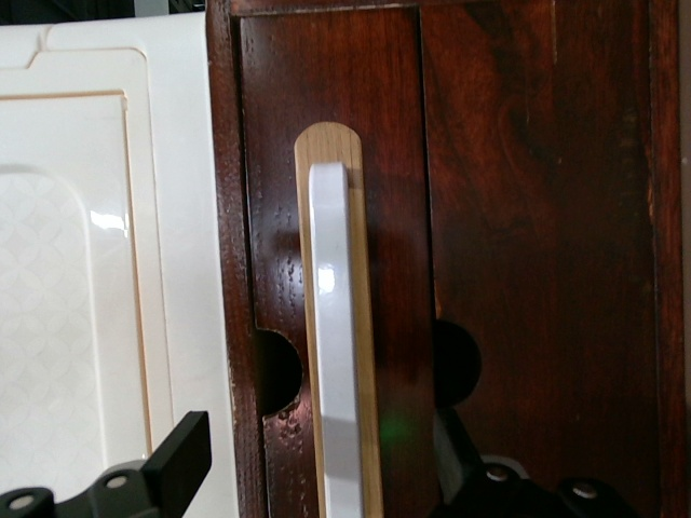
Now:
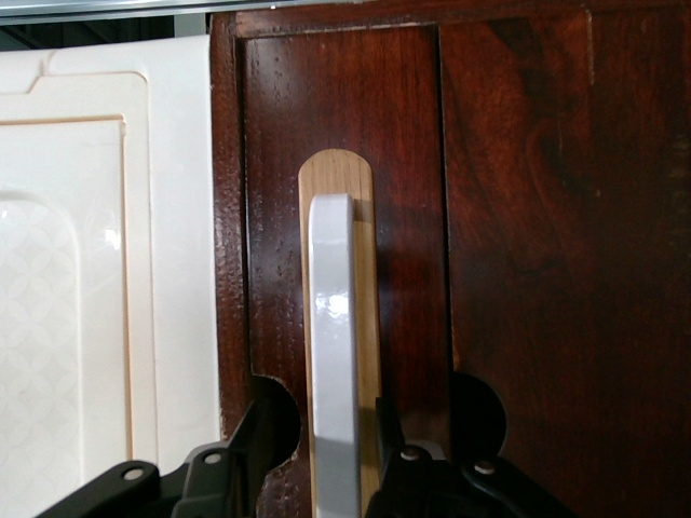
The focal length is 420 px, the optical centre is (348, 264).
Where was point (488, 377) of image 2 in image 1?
[465, 323]
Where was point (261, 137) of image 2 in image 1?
[258, 111]
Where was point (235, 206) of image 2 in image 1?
[236, 176]
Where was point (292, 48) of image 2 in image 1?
[284, 26]
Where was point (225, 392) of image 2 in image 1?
[231, 345]
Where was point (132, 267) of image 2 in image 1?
[139, 234]
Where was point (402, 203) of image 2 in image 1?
[388, 171]
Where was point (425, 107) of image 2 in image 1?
[409, 83]
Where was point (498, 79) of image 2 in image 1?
[473, 57]
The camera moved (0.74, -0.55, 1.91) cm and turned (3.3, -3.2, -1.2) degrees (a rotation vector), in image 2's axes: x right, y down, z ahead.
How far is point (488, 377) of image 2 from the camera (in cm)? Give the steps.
Same point in image 1: (465, 323)
Lens distortion: small
Corrected for the turn = (465, 323) rotated by (-3.3, 3.2, 1.2) degrees = (490, 352)
Disparity in y = 352 - 377 = -25 px
Pixels from centre = 352 - 264 = 88 px
Depth = (focal length * move down - pixels from centre * move ahead) / disparity = (420 * (-0.55) - 88 * 1.91) / (-25) = (-231 - 168.08) / (-25) = -399.08 / (-25) = 16.0 cm
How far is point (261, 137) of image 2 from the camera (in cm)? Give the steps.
Same point in image 1: (258, 111)
Lens distortion: small
Corrected for the turn = (258, 111) rotated by (-3.3, 3.2, 1.2) degrees = (287, 138)
Disparity in x = 287 - 261 = 26 px
Pixels from centre = 287 - 348 = -61 px
Depth = (focal length * move right - pixels from centre * move ahead) / disparity = (420 * 0.74 - (-61) * 1.91) / 26 = (310.8 - (-116.51)) / 26 = 427.31 / 26 = 16.4 cm
